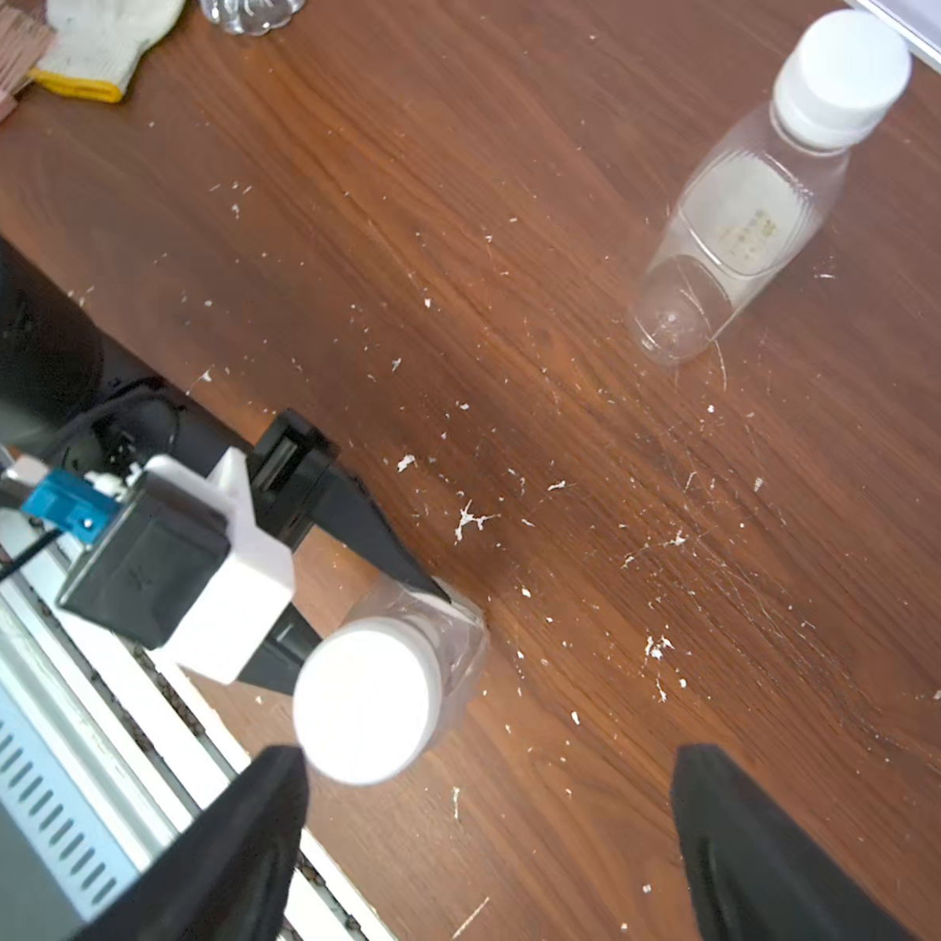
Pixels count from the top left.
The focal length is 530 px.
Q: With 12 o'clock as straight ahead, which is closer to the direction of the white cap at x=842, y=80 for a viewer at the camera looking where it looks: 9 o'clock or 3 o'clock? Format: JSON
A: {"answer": "3 o'clock"}
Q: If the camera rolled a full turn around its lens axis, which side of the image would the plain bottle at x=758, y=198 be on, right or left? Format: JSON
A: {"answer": "right"}
